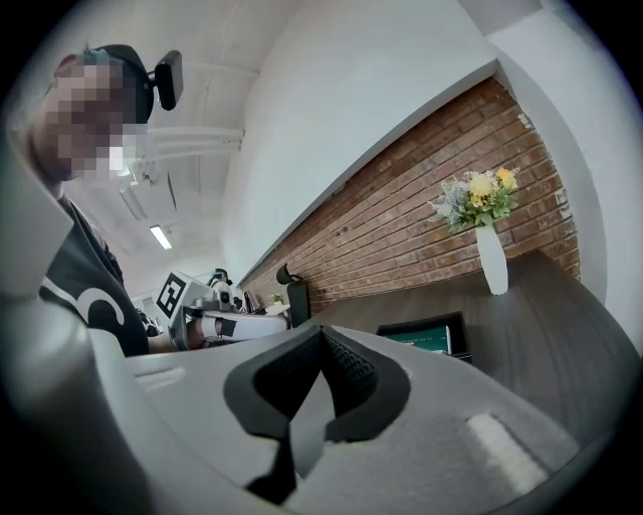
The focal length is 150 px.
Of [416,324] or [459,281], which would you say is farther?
[459,281]

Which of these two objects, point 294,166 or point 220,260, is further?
point 220,260

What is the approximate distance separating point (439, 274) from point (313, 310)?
113.6 cm

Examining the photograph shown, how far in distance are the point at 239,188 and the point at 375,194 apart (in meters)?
1.770

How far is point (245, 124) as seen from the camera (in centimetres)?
128.1

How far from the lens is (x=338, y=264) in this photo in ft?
3.400

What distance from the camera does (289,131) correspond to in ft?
2.772

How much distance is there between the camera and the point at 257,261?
184.9 cm

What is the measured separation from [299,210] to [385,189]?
55.0 centimetres

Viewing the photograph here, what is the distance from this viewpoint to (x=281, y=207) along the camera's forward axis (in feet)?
3.719

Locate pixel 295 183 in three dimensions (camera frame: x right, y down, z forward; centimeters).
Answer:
(-17.4, -46.5, 94.0)

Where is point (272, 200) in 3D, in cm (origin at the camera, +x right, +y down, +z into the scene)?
(-41.7, -45.1, 120.7)

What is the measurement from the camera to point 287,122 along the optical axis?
32.82 inches

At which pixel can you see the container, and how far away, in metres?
(426, 337), 0.265 metres

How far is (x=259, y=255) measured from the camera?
1.735 metres

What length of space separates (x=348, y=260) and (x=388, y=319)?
19.24 inches

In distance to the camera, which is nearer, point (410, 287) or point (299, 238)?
point (410, 287)

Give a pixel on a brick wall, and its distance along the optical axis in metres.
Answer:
(422, 215), 0.587 metres

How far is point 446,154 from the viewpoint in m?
0.438
